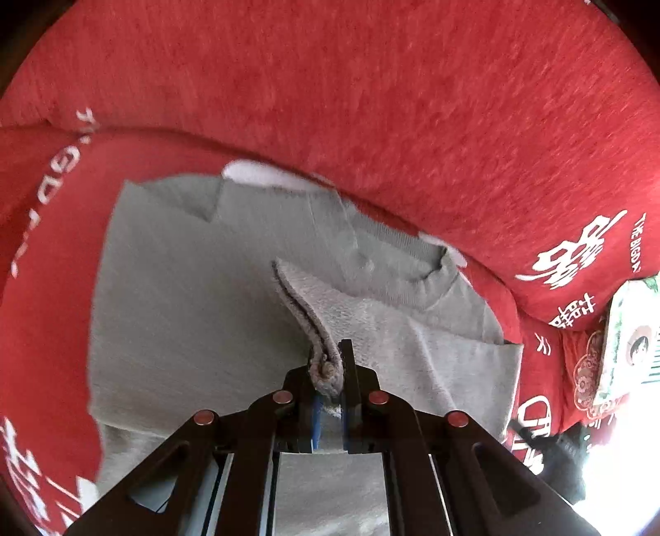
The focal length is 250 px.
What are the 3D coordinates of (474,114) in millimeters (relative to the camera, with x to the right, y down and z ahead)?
(88, -101, 112)

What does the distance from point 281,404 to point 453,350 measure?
0.244 metres

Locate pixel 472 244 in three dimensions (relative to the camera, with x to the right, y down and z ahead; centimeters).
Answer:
(16.4, -4.1, 26.1)

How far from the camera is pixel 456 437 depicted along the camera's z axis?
0.193 ft

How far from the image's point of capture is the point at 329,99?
0.125 meters

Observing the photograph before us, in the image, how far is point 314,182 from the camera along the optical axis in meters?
0.224

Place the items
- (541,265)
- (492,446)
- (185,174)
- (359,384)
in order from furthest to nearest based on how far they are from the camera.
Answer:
(541,265) > (185,174) > (359,384) > (492,446)

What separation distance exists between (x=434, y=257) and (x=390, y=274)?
73 millimetres

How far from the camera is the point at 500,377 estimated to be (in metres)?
0.295

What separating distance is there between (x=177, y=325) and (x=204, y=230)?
71mm

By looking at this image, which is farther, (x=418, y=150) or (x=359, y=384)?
(x=418, y=150)

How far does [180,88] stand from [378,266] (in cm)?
22.8

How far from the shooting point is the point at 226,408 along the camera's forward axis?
0.475ft

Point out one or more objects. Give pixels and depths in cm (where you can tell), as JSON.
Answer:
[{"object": "red sofa", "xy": [371, 103], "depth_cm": 12.4}, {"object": "small grey sweater", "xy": [198, 313], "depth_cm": 15.2}, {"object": "patterned cushion", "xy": [623, 338]}]

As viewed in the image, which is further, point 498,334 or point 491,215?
point 498,334

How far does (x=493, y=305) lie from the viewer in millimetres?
352

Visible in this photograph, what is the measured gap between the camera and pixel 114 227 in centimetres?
13.1

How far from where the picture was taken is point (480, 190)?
0.567ft
